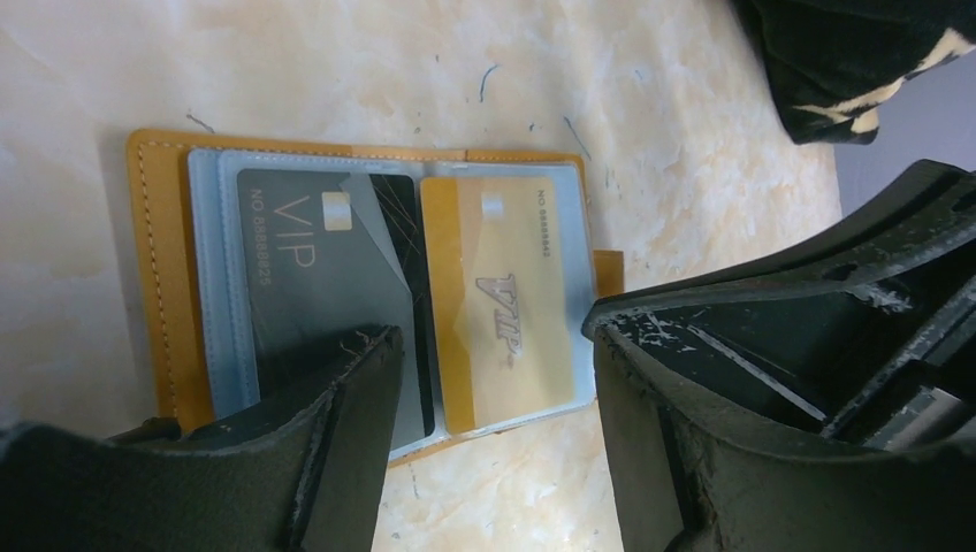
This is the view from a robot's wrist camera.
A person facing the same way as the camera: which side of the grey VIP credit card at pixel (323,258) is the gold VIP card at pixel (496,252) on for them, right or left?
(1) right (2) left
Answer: (1) right
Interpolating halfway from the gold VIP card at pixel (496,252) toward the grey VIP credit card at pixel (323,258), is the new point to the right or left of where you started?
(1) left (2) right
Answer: (1) left
